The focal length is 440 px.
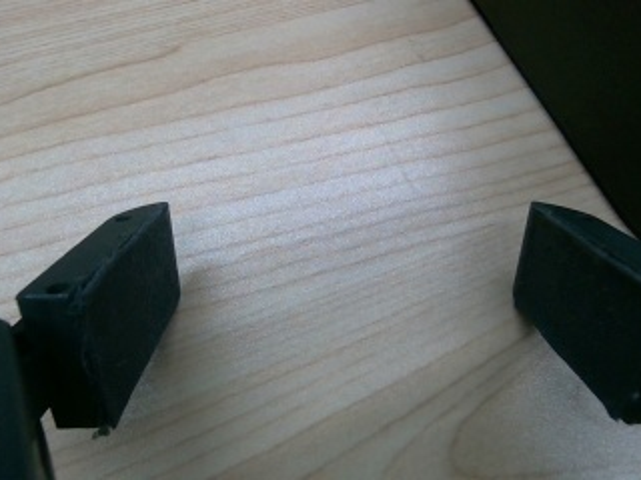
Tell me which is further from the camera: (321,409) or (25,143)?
(25,143)

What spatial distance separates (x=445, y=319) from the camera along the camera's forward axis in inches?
3.91

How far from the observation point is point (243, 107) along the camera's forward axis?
0.124 m

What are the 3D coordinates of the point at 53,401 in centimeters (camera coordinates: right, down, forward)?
(-4.1, 2.5, 6.6)

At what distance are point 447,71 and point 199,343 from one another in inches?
4.10

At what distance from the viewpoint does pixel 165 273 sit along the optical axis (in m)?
0.087

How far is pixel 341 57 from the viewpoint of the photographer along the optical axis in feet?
0.433

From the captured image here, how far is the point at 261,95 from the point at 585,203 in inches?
3.65

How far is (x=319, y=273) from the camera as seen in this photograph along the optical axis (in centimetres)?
10.4

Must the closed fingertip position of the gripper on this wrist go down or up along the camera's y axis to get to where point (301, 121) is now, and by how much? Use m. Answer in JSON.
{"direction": "up", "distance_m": 0.029}

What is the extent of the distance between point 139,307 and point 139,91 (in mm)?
76

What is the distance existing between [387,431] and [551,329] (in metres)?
0.038

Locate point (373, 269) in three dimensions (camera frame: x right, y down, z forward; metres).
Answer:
(0.013, 0.007, 0.104)

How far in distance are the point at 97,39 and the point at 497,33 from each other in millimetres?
124

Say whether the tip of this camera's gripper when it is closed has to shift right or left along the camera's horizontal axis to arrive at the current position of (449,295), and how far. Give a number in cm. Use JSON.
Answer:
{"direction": "right", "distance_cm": 2.6}

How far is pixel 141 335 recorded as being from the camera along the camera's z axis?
0.079 metres

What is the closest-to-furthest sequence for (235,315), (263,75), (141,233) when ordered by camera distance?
(141,233)
(235,315)
(263,75)

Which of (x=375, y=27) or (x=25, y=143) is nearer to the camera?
(x=25, y=143)

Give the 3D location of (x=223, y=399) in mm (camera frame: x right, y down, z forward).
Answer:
(-21, 34, 92)

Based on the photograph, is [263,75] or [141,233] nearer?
[141,233]

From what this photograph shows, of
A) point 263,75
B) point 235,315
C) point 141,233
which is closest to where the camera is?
point 141,233

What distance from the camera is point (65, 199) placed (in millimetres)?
111

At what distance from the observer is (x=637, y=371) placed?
0.213 feet

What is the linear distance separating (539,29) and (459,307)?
0.258ft

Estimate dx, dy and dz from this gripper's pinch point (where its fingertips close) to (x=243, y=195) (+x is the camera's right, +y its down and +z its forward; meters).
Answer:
(-0.024, -0.007, 0.004)

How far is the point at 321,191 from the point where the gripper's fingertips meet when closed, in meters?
0.010

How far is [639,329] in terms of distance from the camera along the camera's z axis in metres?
0.064
